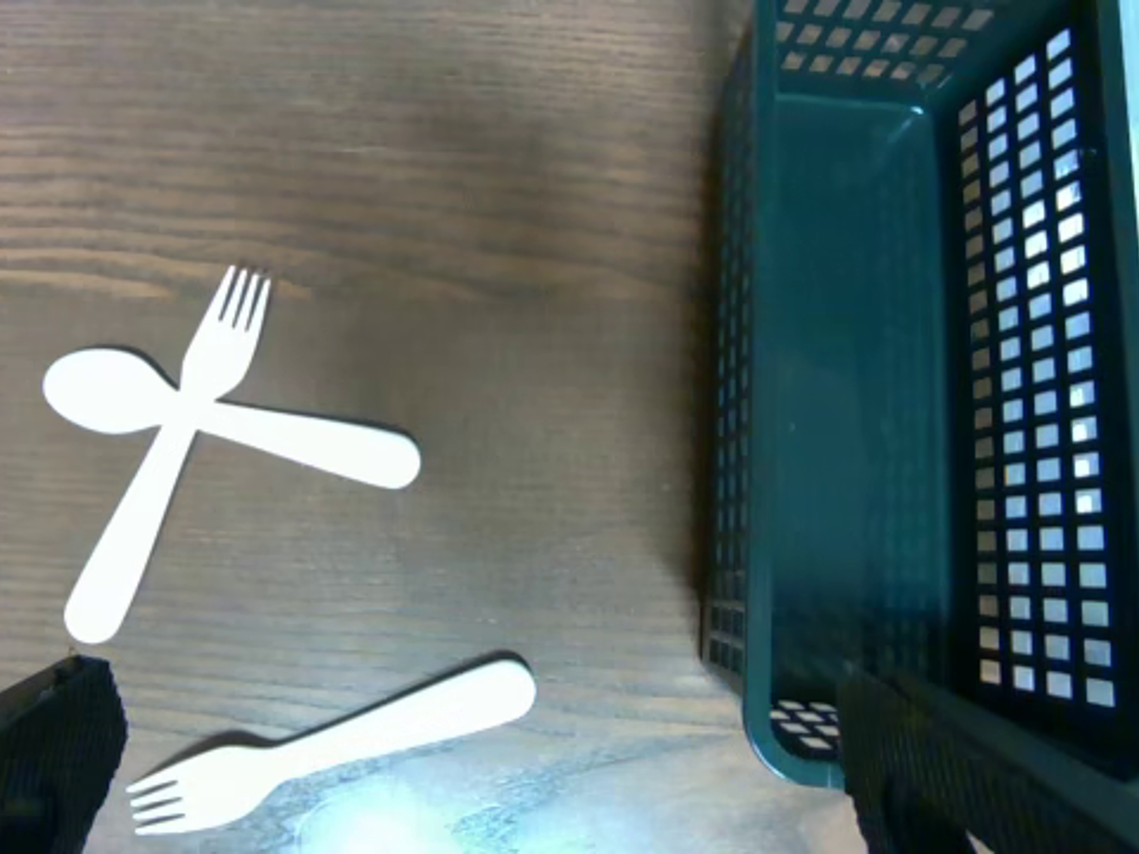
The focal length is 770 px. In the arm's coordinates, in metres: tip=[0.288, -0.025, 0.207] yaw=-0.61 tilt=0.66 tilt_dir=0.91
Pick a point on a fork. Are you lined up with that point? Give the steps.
Fork: pixel (217, 359)
Where the gripper would land if it went straight down: (442, 623)
Offset right in the image ≈ -0.096 m
Offset up in the image ≈ 0.108 m
Image right, in the arm's axes = (cos(yaw), sin(yaw)) = (cos(-0.61), sin(-0.61)) = (0.820, -0.573)
Image up, in the arm's axes = (-sin(yaw), cos(yaw)) = (0.573, 0.820)
Move = offset right · image right + offset up · image up = -0.096 · (0.820, -0.573) + 0.108 · (0.573, 0.820) = (-0.017, 0.144) m
Goal = tip + move = (0.288, -0.025) + (-0.017, 0.144) = (0.271, 0.119) m
Distance to move = √((-0.017)² + 0.144²) = 0.145 m
Lined up (within 0.02 m)? 0.145 ≥ 0.02, so no
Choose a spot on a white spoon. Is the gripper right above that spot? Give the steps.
White spoon: pixel (112, 394)
Where the gripper would land if it went straight down: (442, 623)
Offset right in the image ≈ -0.139 m
Offset up in the image ≈ 0.092 m
Image right, in the arm's axes = (cos(yaw), sin(yaw)) = (cos(-0.61), sin(-0.61)) = (0.820, -0.573)
Image up, in the arm's axes = (-sin(yaw), cos(yaw)) = (0.573, 0.820)
Move = offset right · image right + offset up · image up = -0.139 · (0.820, -0.573) + 0.092 · (0.573, 0.820) = (-0.061, 0.155) m
Goal = tip + move = (0.288, -0.025) + (-0.061, 0.155) = (0.227, 0.130) m
Distance to move = √((-0.061)² + 0.155²) = 0.167 m
Lined up (within 0.02 m)? 0.167 ≥ 0.02, so no
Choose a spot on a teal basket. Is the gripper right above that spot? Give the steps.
Teal basket: pixel (940, 542)
Where the gripper would land if it went straight down: (442, 623)
Offset right in the image ≈ 0.206 m
Offset up in the image ≈ 0.035 m
Image right, in the arm's axes = (cos(yaw), sin(yaw)) = (cos(-0.61), sin(-0.61)) = (0.820, -0.573)
Image up, in the arm's axes = (-sin(yaw), cos(yaw)) = (0.573, 0.820)
Move = offset right · image right + offset up · image up = 0.206 · (0.820, -0.573) + 0.035 · (0.573, 0.820) = (0.189, -0.089) m
Goal = tip + move = (0.288, -0.025) + (0.189, -0.089) = (0.477, -0.114) m
Distance to move = √(0.189² + (-0.089)²) = 0.209 m
Lined up (within 0.02 m)? 0.209 ≥ 0.02, so no
